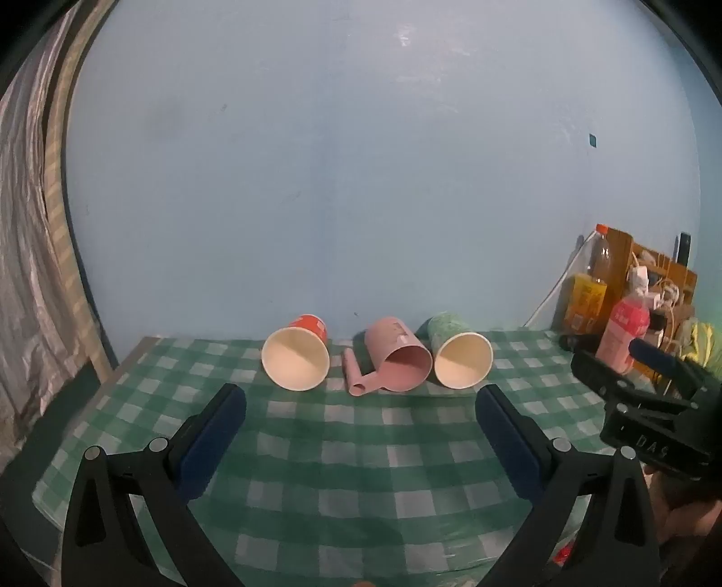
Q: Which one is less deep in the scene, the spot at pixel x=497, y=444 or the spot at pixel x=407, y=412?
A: the spot at pixel x=497, y=444
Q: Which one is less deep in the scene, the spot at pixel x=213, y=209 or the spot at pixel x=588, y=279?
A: the spot at pixel x=213, y=209
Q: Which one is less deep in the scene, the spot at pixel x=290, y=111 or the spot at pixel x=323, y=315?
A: the spot at pixel x=290, y=111
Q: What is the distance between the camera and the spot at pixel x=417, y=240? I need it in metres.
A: ~0.436 m
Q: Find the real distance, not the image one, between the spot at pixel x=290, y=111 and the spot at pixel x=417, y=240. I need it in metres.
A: ~0.289 m
